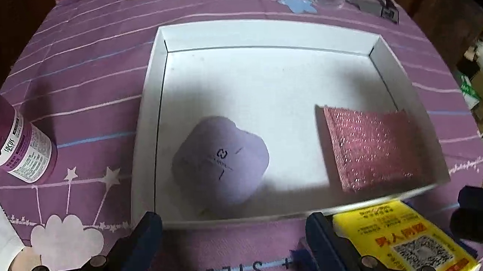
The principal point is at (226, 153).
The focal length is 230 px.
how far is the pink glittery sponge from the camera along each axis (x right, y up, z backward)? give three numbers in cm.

[11.8, 0.6, -16.7]

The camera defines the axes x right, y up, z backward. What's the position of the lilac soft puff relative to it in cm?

[-0.9, -0.5, -16.3]

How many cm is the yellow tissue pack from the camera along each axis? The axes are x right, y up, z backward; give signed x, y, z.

[10.8, -5.5, -10.0]

